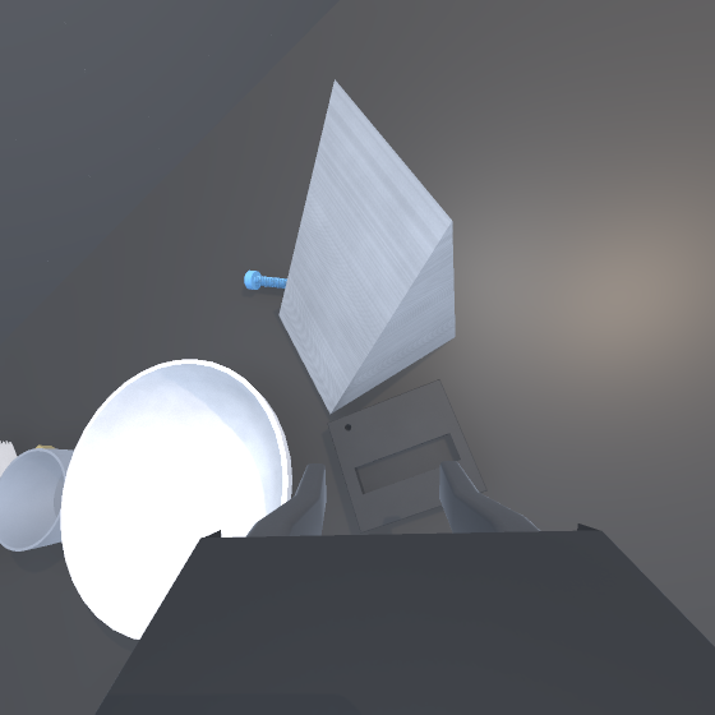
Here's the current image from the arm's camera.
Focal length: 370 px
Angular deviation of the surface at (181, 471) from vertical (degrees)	84 degrees
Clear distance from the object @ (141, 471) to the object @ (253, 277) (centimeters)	8 centimeters
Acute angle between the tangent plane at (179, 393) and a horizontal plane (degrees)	57 degrees
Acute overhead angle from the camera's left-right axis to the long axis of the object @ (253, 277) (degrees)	13 degrees
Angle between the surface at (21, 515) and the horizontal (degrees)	87 degrees
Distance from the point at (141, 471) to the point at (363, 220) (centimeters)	24 centimeters
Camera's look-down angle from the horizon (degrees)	69 degrees
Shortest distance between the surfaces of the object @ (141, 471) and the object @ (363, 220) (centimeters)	4 centimeters
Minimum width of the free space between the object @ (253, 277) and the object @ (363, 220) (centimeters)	1 centimeter
